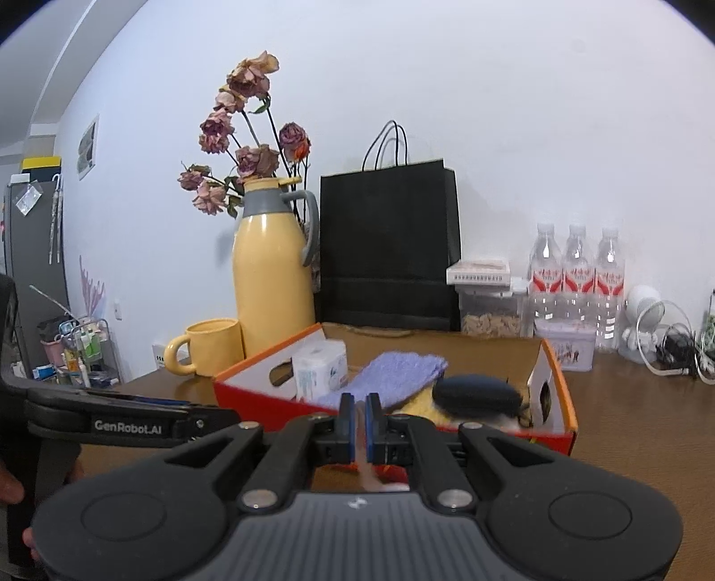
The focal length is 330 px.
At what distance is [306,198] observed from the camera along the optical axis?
1.655 feet

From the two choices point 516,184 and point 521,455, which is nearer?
point 521,455

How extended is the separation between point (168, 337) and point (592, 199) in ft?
4.62

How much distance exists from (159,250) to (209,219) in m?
0.34

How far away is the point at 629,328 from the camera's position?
46.5 cm

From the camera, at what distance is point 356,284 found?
61.5 cm

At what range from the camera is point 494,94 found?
50.2 cm

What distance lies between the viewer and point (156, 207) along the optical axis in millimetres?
1043

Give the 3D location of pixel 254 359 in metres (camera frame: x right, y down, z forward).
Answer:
(-0.122, 0.043, 0.373)

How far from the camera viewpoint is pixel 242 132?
781 mm

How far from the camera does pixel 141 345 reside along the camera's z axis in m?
1.32

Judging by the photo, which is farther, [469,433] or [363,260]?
[363,260]

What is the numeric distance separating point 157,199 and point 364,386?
1.17 metres

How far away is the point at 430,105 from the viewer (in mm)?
565

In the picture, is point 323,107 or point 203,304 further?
point 203,304

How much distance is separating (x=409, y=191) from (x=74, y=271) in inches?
93.86

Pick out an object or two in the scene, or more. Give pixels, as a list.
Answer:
- refrigerator (34, 255)

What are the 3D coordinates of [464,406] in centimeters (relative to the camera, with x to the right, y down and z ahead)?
(8.2, 6.5, 24.3)
